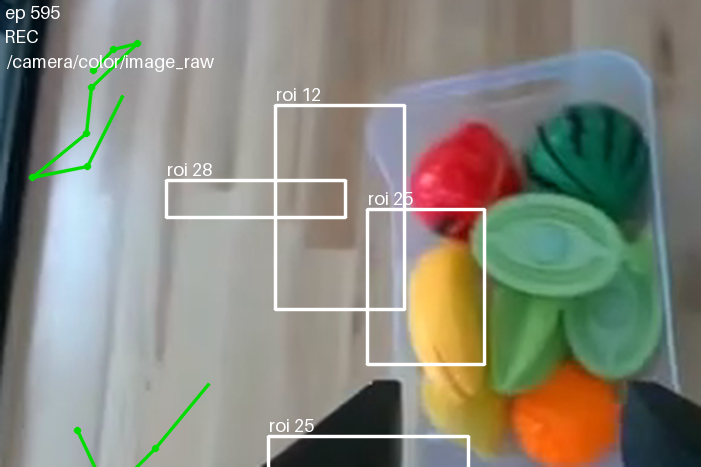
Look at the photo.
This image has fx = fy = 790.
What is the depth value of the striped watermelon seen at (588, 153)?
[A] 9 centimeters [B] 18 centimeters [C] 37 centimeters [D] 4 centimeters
C
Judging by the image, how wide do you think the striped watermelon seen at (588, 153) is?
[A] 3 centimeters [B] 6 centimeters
B
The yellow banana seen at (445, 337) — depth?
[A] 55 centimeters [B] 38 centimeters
B
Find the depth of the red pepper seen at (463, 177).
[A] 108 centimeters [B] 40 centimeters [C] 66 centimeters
B
